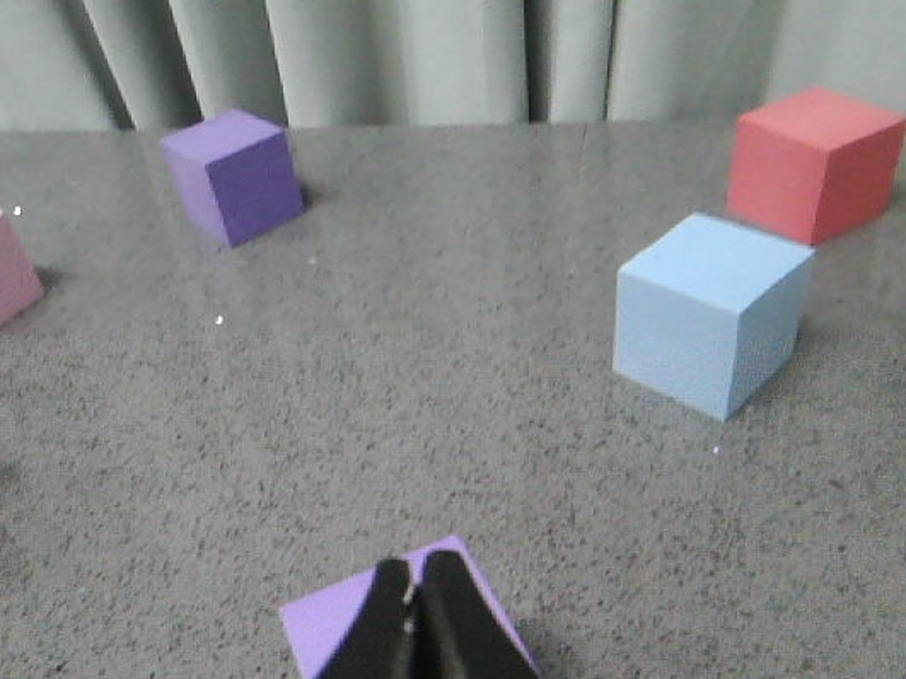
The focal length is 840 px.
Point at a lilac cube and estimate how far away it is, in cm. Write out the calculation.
Location: (231, 166)
Endpoints: (214, 118), (259, 233)
Span in the image = √((259 - 214)² + (233 - 118)²) = 123 px
Real span ≈ 7.9 cm
Depth = focal length × real span / span in the image = 840 × 7.9 / 123 = 54.0 cm
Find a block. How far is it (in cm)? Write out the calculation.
Location: (816, 152)
Endpoints: (736, 139), (891, 191)
Span in the image = √((891 - 736)² + (191 - 139)²) = 163 px
Real span ≈ 9.0 cm
Depth = focal length × real span / span in the image = 840 × 9.0 / 163 = 46.4 cm
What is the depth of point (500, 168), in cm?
58.6
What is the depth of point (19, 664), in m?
0.325
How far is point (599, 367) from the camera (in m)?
0.415
